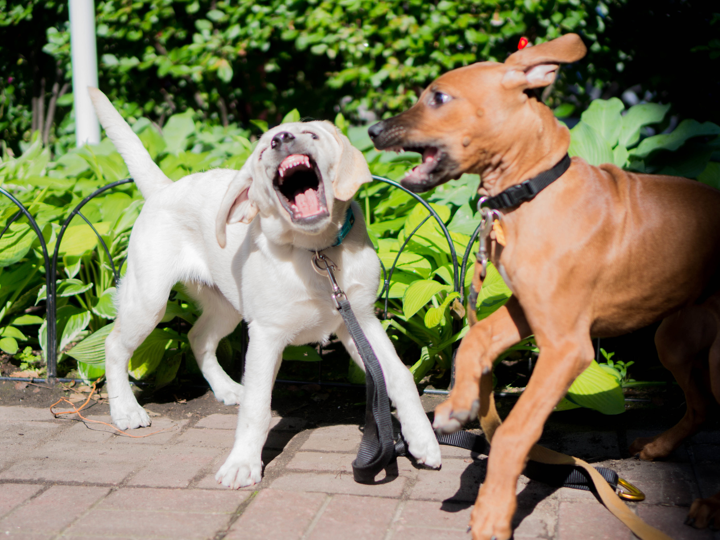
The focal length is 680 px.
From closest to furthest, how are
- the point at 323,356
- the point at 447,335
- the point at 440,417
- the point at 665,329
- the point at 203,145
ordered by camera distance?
the point at 440,417 → the point at 665,329 → the point at 447,335 → the point at 323,356 → the point at 203,145

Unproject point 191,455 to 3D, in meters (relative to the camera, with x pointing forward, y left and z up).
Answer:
(3.32, 0.83, -0.91)

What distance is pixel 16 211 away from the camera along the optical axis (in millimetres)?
4672

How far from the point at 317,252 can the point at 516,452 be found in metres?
1.37

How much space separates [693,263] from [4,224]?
4213 mm

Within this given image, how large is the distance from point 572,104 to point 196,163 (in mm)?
3930

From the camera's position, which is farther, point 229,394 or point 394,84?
point 394,84

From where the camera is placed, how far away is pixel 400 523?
2601 millimetres

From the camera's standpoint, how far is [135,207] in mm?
4789

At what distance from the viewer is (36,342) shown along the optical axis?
16.7ft

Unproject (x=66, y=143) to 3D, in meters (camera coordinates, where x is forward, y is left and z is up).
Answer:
(7.98, 3.46, 1.49)

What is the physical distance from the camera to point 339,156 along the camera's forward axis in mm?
2971

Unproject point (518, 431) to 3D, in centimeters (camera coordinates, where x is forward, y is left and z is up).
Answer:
(215, -50, -51)

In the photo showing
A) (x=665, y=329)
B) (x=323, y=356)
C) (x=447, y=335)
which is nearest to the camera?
(x=665, y=329)

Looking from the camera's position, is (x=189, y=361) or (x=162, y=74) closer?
(x=189, y=361)

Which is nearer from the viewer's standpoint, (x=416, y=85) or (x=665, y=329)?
(x=665, y=329)

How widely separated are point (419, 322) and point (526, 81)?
2.14 meters

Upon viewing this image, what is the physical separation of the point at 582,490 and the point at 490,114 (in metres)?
1.62

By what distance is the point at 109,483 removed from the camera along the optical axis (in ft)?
9.77

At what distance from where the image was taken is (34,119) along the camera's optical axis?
8.68m

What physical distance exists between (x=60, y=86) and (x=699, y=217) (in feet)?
27.6

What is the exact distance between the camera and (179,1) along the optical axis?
7.24 m

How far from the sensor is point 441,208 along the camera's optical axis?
4408mm
